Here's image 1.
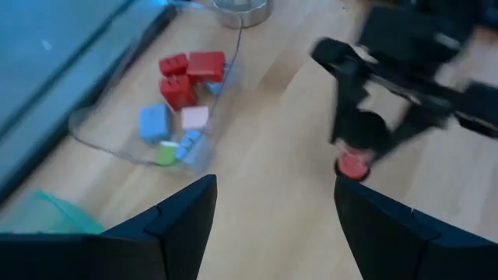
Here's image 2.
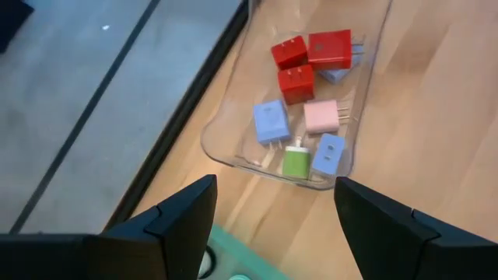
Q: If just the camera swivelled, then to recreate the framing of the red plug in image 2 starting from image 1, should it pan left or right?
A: left
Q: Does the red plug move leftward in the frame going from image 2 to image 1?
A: yes
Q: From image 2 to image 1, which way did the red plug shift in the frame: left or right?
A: left
